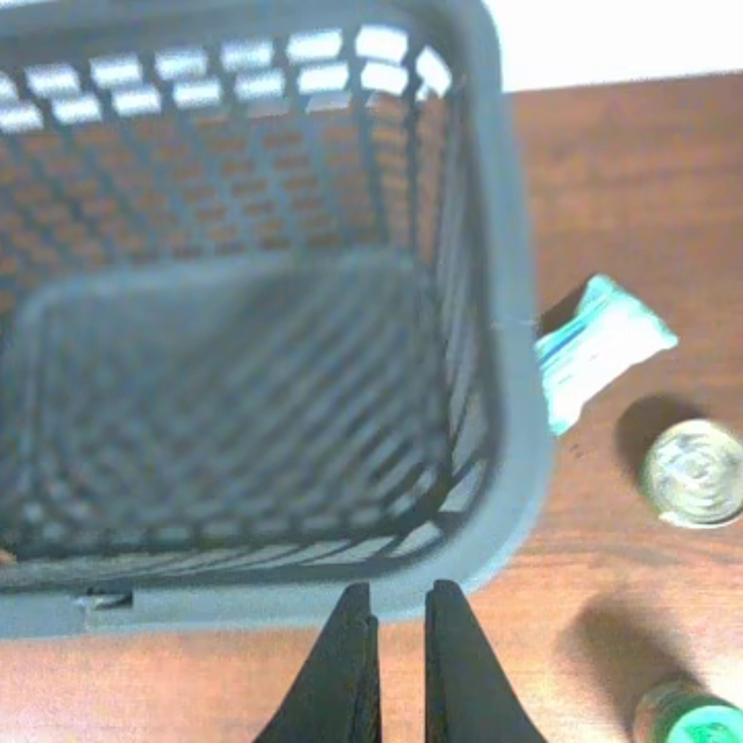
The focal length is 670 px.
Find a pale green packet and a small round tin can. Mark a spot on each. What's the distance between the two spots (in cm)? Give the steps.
Pale green packet: pixel (616, 333), depth ≈ 50.6 cm
Small round tin can: pixel (698, 467), depth ≈ 47.6 cm
Gap in the image plane ≈ 10.9 cm
Depth gap = 50.6 - 47.6 = 3.0 cm
Straight-line distance = √(gap in the image plane² + depth gap²) = √(10.9² + 3.0²) = 11.3 cm
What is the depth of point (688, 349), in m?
0.53
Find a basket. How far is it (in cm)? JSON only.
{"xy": [149, 401], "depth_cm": 53.0}
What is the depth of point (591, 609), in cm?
48.6
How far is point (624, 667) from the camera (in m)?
0.47
